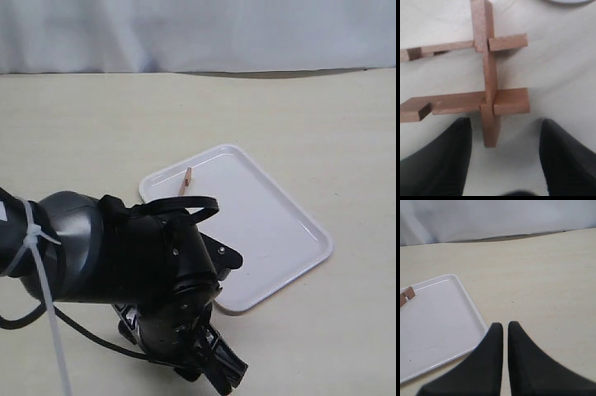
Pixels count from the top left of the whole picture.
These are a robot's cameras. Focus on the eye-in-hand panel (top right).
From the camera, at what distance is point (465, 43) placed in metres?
0.101

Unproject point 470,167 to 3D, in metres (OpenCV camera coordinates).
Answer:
(-0.019, 0.048, 0.143)

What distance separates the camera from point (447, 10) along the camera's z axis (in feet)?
0.363

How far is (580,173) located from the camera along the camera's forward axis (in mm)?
63

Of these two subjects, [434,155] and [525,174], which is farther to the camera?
[525,174]

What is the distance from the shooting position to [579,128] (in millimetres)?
124

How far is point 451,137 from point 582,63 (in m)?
0.080

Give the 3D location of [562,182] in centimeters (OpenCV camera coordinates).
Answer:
(2.6, 3.4, 8.3)

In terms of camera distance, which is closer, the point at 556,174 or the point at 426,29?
the point at 556,174

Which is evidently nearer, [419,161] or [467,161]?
[419,161]

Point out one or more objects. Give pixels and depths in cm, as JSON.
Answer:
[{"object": "table", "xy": [590, 61], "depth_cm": 11.0}, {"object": "wooden lattice puzzle", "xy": [485, 73], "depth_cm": 9.7}]

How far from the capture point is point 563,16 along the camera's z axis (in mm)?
105

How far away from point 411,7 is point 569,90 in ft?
0.329

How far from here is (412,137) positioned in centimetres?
14.0

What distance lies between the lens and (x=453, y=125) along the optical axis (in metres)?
0.105

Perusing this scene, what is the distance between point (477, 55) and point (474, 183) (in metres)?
0.090

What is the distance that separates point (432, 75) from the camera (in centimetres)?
12.4
